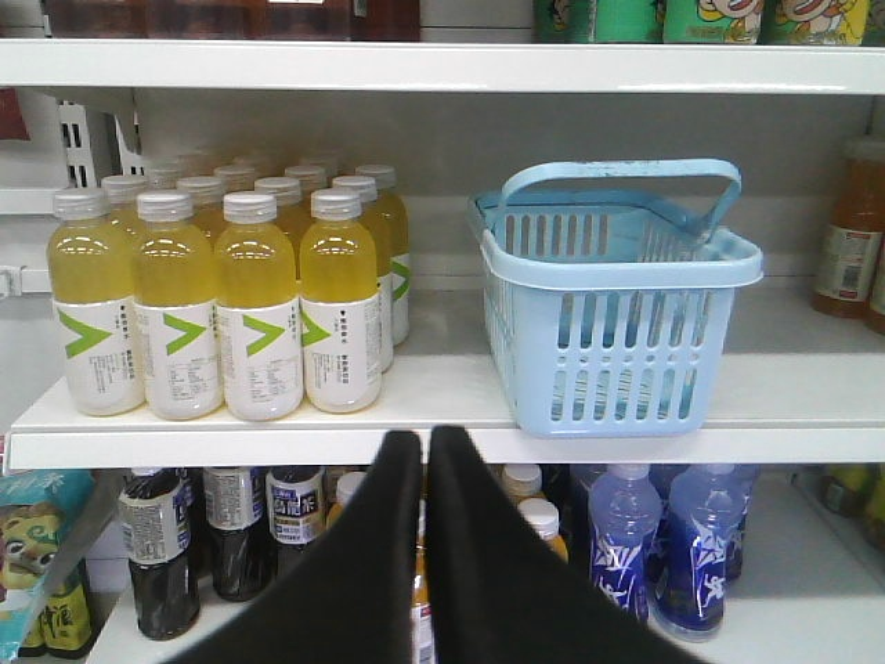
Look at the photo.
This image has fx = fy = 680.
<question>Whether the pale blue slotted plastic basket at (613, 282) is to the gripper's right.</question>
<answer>Yes</answer>
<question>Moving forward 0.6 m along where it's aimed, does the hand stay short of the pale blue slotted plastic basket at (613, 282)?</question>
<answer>No</answer>
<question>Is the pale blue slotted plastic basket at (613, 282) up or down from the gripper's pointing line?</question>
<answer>Down</answer>
